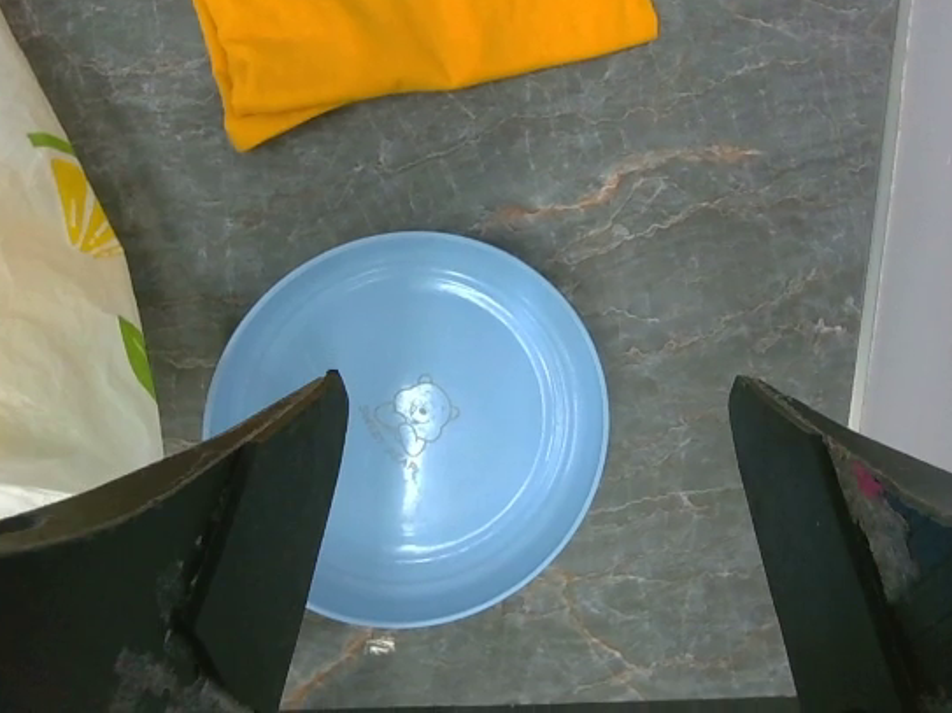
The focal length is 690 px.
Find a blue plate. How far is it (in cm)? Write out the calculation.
Location: (498, 381)
Endpoints: (316, 256), (521, 588)
Size in pixels = √((521 − 316)² + (588 − 256)²) = 390 px
Physical size ≈ 19.9 cm
Depth = focal length × physical size / size in pixels = 690 × 19.9 / 390 = 35.2 cm
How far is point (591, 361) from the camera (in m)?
0.367
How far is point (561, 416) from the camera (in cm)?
37.8
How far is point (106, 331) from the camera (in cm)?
26.6
